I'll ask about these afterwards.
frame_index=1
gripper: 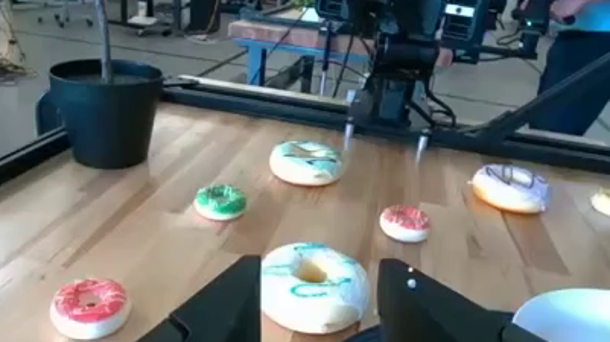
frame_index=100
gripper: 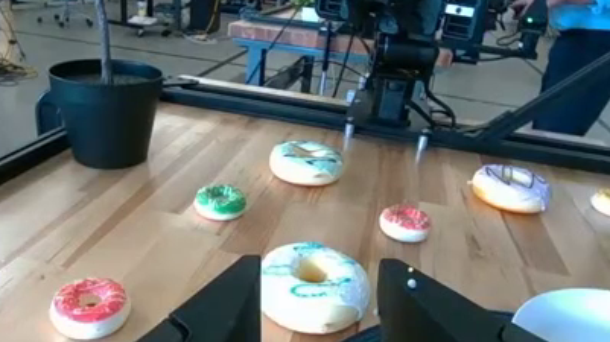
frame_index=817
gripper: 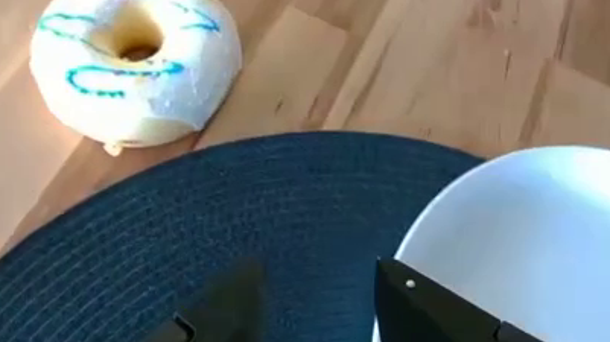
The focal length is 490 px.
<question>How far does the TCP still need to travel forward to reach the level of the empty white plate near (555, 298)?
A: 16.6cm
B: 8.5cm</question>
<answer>B: 8.5cm</answer>
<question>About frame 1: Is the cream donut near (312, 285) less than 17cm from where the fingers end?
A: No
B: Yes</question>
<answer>A: No</answer>
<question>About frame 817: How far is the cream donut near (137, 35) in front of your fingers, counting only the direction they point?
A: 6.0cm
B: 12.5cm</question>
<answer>B: 12.5cm</answer>
